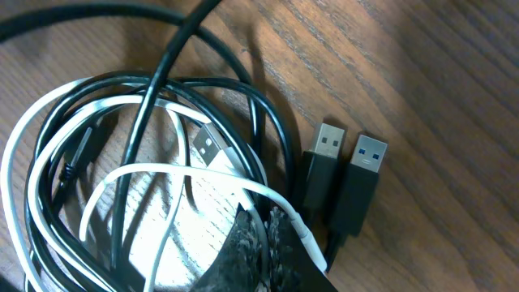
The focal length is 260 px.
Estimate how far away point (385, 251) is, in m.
0.11
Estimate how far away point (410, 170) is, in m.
0.11
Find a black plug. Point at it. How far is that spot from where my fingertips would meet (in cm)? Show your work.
Where the fingertips would meet: pixel (256, 241), depth ~ 9.5 cm
Black plug: pixel (346, 211), depth ~ 10.4 cm
Ahead = object depth - fingertip depth = 10.4 - 9.5 = 0.9 cm
Right of the fingertips ~ 3.6 cm
Down from the fingertips ~ -0.8 cm
Total distance = sqrt(ahead**2 + right**2 + down**2) = sqrt(0.9**2 + 3.6**2 + (-0.8)**2) = 3.8 cm
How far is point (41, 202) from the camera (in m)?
0.11
